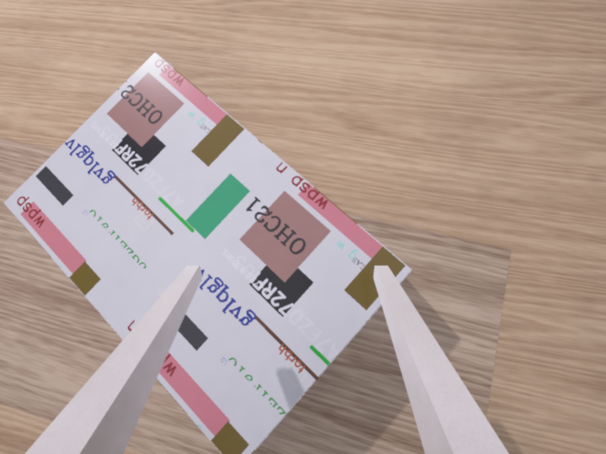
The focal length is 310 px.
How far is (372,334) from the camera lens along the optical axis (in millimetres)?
226

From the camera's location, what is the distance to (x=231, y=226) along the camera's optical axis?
212 mm

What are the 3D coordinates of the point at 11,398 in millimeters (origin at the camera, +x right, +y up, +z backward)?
(-231, -135, -243)

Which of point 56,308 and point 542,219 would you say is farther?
point 56,308

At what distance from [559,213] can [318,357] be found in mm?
206

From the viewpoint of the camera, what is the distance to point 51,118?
28.5 centimetres

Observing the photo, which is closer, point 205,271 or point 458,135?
point 205,271

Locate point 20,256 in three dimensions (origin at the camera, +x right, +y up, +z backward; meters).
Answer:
(-0.242, -0.026, -0.263)

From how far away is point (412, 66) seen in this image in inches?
10.22

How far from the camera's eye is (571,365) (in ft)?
0.690

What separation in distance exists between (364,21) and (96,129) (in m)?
0.240

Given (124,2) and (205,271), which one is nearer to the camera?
(205,271)

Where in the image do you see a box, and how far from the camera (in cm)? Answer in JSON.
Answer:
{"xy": [220, 216], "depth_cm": 21.4}

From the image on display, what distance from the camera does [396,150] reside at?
248mm

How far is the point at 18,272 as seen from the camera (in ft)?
0.856

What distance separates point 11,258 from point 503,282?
399 millimetres

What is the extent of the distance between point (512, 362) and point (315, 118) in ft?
0.771

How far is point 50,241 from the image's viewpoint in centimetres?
22.3
